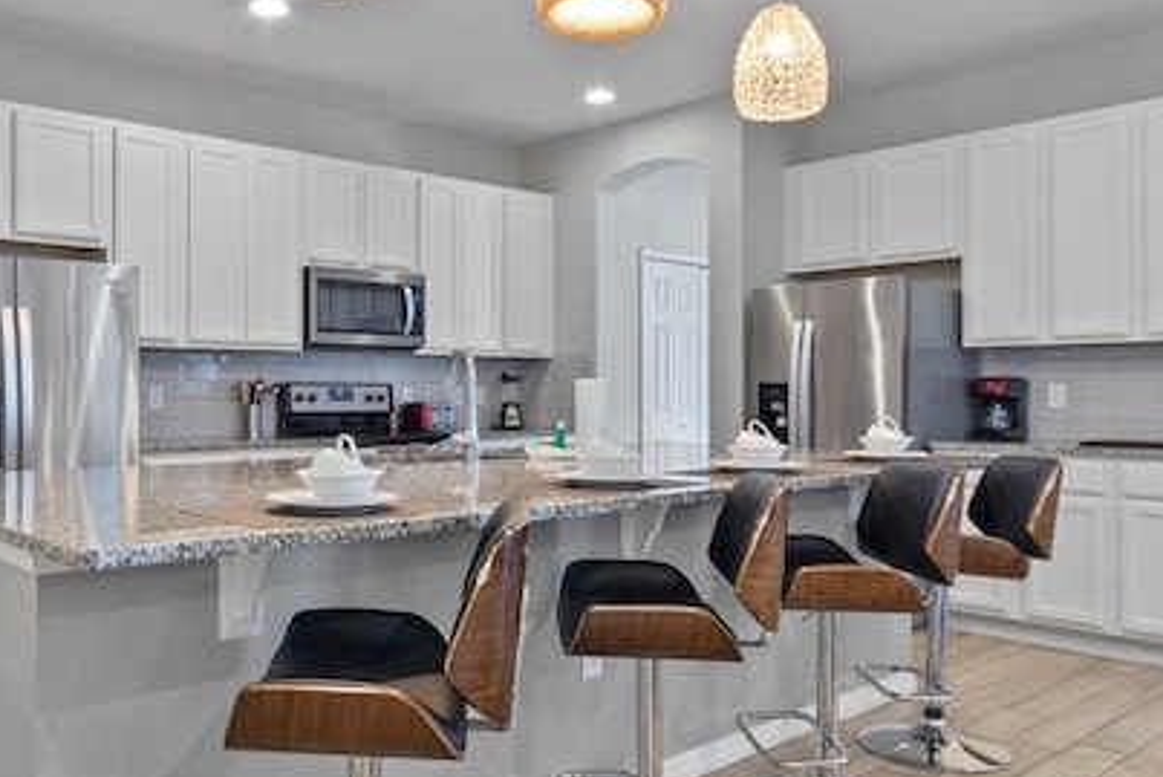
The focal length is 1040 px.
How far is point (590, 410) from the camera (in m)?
2.915
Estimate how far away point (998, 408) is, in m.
5.148
